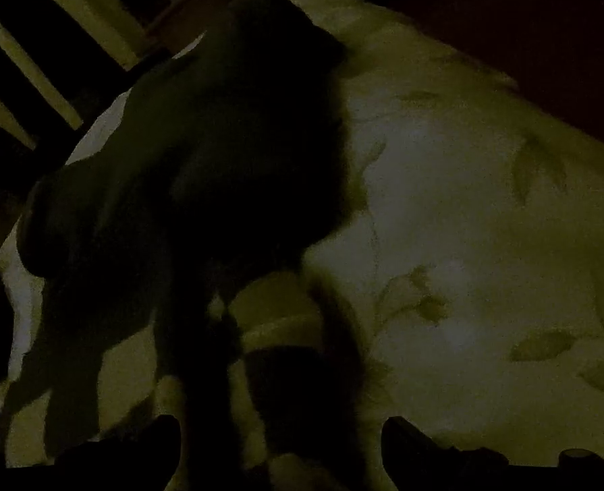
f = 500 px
How much farther off is the spot at (445, 11) than the spot at (245, 165)? Answer: about 1259 mm
If you measured straight from the spot at (449, 287) to the spot at (103, 375) with a ruler, what would you get? Answer: about 164 mm
Which of the spot at (103, 375) or the spot at (449, 287) is the shorter distance from the camera? Answer: the spot at (449, 287)
If you measured from the camera, would the spot at (431, 295) or the spot at (415, 193) be closer? Answer: the spot at (431, 295)
